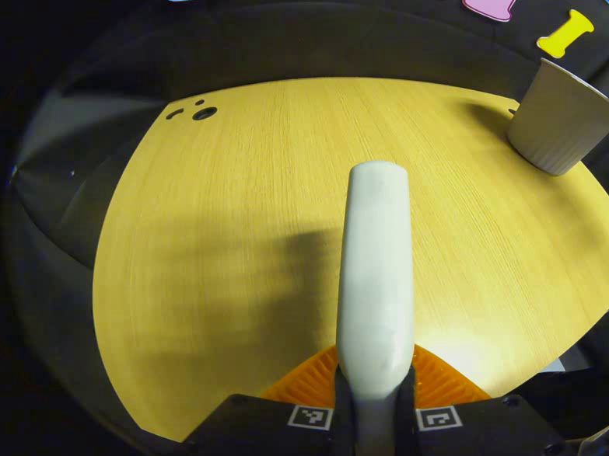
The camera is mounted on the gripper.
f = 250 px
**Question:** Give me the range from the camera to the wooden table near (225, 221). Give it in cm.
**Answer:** About 28.8 cm

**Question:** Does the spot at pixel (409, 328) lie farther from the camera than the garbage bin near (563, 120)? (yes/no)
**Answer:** No

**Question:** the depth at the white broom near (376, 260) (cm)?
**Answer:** About 11.6 cm

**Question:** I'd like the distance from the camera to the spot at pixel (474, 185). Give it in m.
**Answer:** About 0.292 m

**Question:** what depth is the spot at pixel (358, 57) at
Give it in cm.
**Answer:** About 42.9 cm

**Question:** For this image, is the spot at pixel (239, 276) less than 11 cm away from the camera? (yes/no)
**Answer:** No

